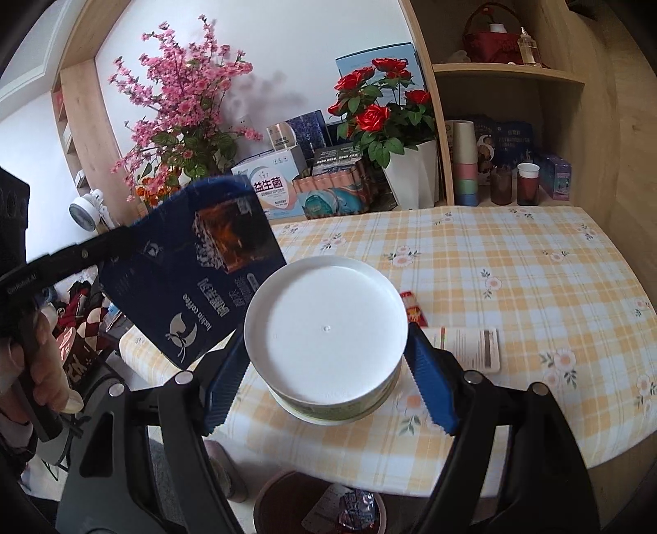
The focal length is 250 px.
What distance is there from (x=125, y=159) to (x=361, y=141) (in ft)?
3.372

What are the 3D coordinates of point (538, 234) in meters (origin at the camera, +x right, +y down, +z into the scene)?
(0.441, -0.061, 0.396)

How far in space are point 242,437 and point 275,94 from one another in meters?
1.134

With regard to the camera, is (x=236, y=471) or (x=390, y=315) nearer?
(x=390, y=315)

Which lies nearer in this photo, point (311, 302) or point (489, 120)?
point (311, 302)

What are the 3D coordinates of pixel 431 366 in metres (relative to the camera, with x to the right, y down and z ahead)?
(0.038, 0.038, 0.082)

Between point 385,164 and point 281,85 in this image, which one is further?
point 281,85

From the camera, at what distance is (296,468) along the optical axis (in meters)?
0.228

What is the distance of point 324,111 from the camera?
2.852 feet

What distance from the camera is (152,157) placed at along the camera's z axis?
0.896 metres

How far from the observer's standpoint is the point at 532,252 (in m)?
0.366

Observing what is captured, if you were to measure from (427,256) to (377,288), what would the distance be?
1.238ft

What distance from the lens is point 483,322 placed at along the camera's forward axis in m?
0.300

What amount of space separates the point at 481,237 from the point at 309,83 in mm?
842

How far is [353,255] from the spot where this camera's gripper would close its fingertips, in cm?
40.3

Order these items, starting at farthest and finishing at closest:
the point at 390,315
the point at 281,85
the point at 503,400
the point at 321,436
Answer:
the point at 281,85, the point at 321,436, the point at 390,315, the point at 503,400

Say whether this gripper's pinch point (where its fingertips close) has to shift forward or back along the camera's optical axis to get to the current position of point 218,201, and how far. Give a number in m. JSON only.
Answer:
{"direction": "forward", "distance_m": 0.042}

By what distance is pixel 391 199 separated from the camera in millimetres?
769

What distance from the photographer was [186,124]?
2.713 ft

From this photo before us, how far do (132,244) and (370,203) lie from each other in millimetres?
681

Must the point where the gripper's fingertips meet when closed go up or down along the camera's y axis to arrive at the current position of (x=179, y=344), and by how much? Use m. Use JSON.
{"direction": "down", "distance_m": 0.029}

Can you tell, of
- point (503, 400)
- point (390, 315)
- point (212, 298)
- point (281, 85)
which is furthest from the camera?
point (281, 85)

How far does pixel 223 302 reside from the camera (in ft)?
0.633

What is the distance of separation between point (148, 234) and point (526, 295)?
0.468 m

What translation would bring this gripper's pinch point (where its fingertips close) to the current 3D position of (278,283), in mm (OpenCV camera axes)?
(-26, -27, -7)

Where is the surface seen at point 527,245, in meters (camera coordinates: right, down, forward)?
(0.388, -0.036, 0.384)

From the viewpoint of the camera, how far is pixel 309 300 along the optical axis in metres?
0.115
